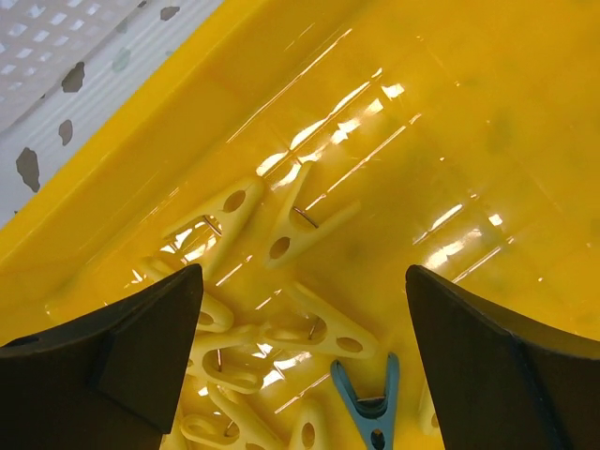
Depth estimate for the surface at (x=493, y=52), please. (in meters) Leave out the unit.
0.171

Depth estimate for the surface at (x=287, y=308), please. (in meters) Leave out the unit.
0.197

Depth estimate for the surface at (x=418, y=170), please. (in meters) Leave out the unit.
0.182

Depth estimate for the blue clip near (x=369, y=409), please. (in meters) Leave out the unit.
0.191

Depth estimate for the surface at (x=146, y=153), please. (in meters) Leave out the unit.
0.155

